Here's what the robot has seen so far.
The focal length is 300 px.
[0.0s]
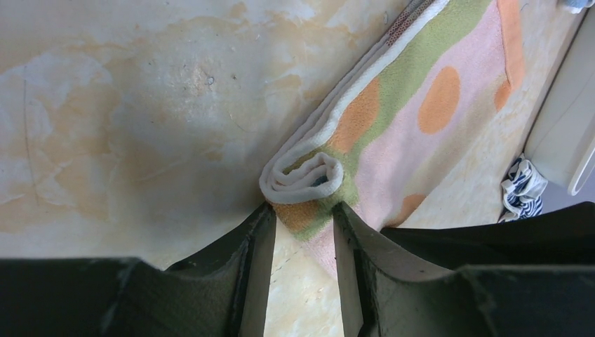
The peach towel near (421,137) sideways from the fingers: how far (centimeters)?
right by 8.4
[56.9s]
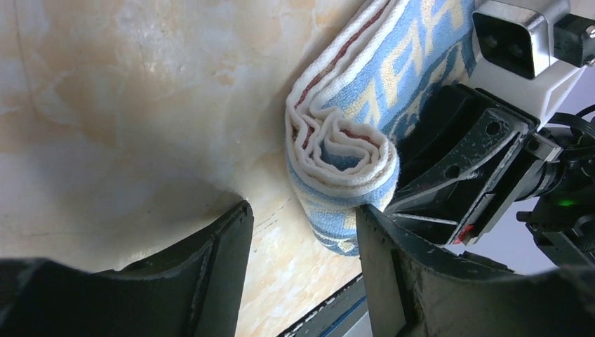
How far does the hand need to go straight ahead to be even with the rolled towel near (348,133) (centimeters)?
2.1
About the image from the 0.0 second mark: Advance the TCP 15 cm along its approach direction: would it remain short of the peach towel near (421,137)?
nope
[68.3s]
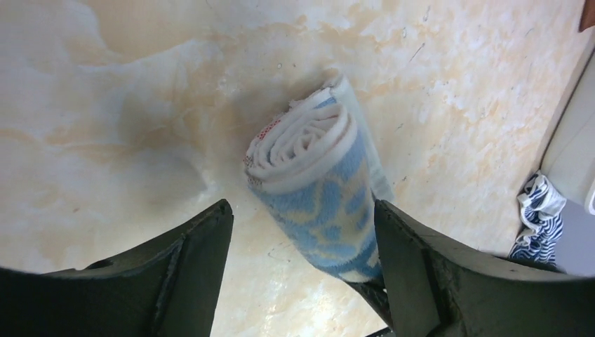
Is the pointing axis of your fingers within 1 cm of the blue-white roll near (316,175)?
nope
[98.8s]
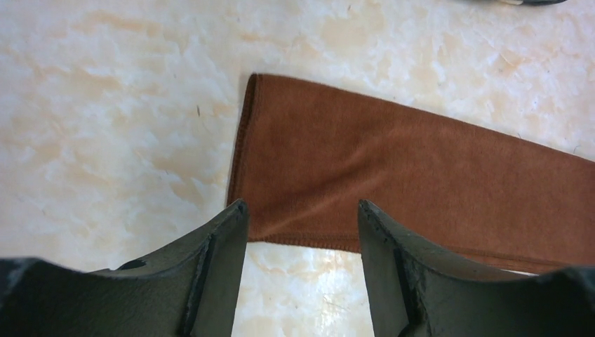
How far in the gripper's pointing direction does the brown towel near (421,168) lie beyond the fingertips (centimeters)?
11.9
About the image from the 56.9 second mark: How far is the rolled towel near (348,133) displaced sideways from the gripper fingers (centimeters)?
right by 2.1
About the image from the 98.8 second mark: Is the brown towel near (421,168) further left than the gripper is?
nope
